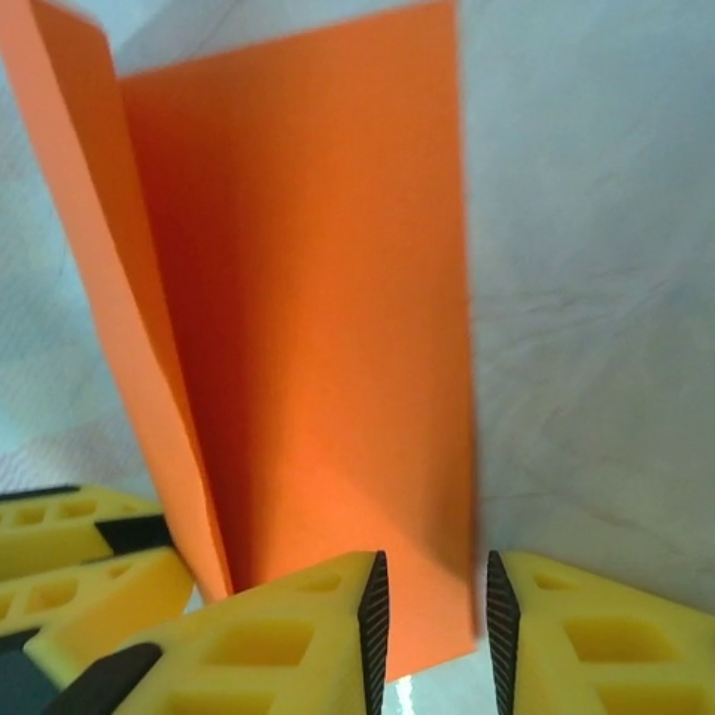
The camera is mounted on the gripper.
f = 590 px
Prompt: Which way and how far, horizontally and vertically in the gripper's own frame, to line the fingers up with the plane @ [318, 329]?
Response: Left 2.1 cm / up 3.2 cm

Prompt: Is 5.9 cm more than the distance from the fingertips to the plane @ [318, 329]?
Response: Yep

